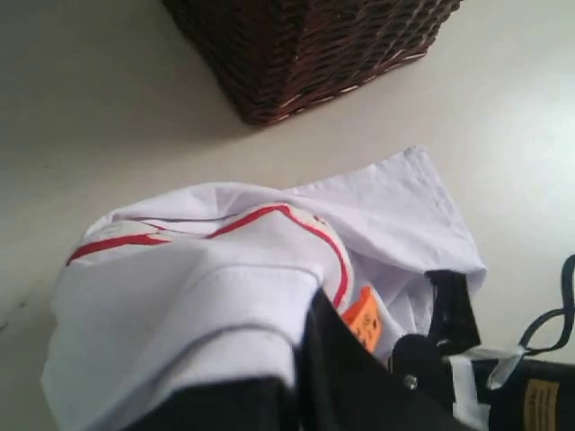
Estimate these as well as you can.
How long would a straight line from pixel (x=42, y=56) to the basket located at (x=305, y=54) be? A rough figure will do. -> 289 mm
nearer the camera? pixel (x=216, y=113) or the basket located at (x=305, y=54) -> the basket located at (x=305, y=54)
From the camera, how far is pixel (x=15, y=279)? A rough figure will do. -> 385 mm
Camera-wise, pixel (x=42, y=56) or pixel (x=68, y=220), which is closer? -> pixel (x=68, y=220)
